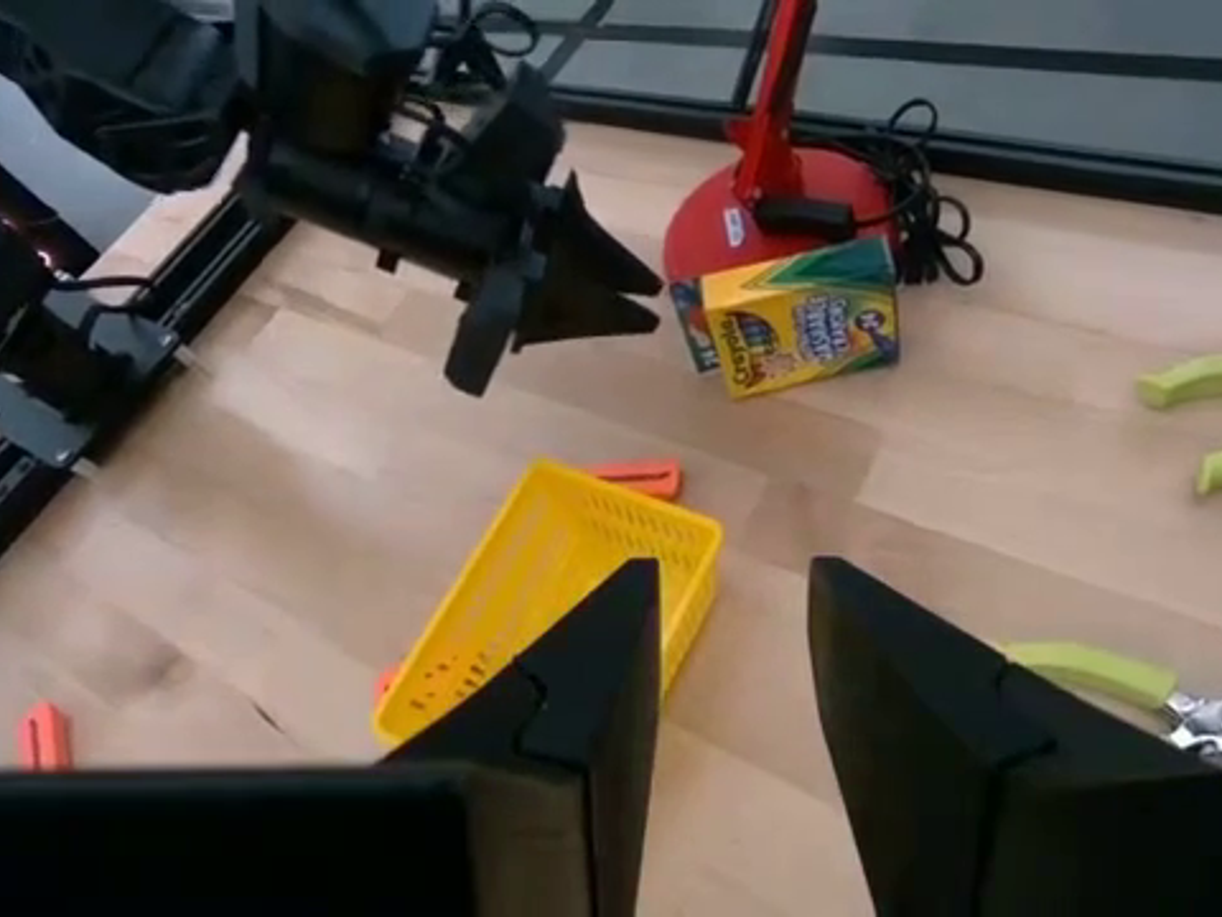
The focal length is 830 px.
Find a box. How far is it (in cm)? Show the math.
Location: (798, 309)
Edge pixels: (713, 339), (894, 296)
Apparent size = √((894 - 713)² + (339 - 296)²) = 186 px
Real size ≈ 9.7 cm
Depth = focal length × real size / apparent size = 830 × 9.7 / 186 = 43.3 cm
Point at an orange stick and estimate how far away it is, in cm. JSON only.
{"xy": [44, 727], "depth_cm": 48.1}
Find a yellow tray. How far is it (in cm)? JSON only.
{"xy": [576, 523], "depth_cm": 44.5}
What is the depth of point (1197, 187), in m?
0.461
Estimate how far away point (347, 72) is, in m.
0.326
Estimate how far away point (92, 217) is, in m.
2.412
